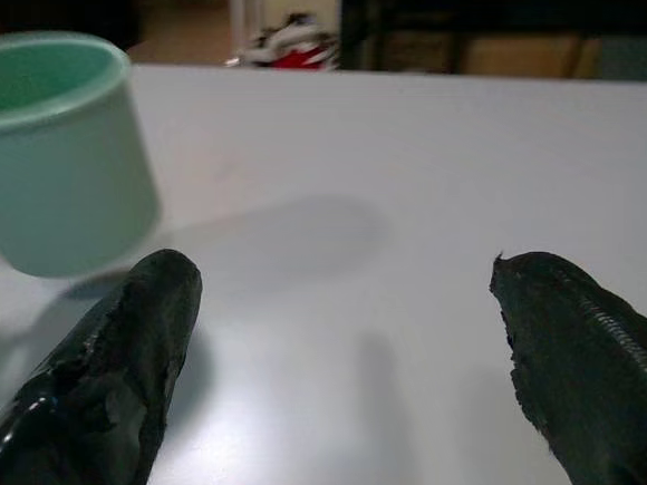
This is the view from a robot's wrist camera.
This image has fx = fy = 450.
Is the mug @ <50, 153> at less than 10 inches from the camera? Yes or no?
Yes.

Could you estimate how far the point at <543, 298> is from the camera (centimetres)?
8 centimetres.

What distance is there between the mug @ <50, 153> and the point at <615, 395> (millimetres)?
190 millimetres.

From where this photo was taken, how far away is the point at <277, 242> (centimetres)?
29 centimetres.

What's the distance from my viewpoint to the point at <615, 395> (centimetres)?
7 centimetres.

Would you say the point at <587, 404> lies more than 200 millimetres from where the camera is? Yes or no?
No.

